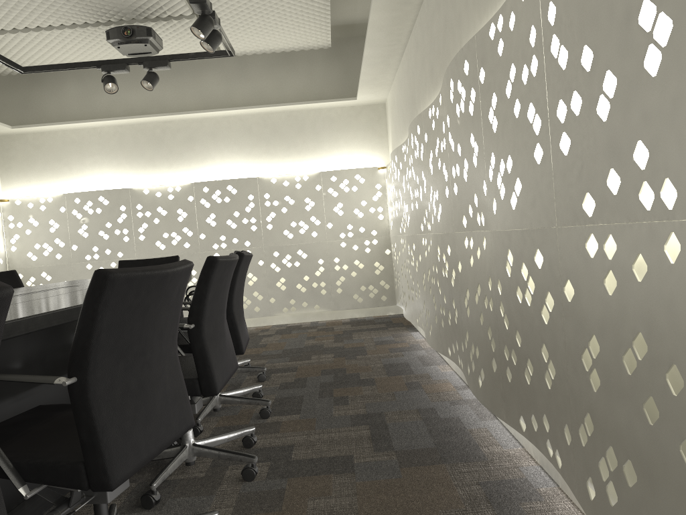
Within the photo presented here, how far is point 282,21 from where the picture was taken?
4639 mm

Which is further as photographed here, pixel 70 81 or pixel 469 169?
pixel 70 81

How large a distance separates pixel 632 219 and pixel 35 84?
19.3 ft

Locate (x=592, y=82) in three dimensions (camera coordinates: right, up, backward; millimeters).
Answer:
(484, 340, -1152)

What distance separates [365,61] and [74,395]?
356 centimetres

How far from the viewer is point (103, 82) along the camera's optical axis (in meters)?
3.97

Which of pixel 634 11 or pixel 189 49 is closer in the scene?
pixel 634 11

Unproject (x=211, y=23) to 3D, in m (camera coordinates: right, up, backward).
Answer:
(-0.69, 1.22, -3.10)

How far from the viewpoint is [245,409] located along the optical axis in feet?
9.32

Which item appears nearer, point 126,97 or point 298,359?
point 298,359

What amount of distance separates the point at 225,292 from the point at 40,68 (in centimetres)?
288

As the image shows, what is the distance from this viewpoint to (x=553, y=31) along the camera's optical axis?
131 cm

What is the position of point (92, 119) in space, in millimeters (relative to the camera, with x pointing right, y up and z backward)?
(-2370, 1311, -5628)

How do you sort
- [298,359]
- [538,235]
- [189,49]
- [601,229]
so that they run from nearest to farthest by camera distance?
1. [601,229]
2. [538,235]
3. [298,359]
4. [189,49]

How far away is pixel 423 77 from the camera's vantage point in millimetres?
3452

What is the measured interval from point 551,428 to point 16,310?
1471mm

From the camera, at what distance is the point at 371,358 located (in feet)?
12.4

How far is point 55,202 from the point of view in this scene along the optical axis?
217 inches

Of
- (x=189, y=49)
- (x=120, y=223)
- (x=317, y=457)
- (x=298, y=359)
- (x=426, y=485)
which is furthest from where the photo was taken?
(x=120, y=223)

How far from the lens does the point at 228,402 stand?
274cm

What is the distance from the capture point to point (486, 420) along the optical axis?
7.81ft

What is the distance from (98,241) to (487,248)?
174 inches

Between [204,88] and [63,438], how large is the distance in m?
4.80
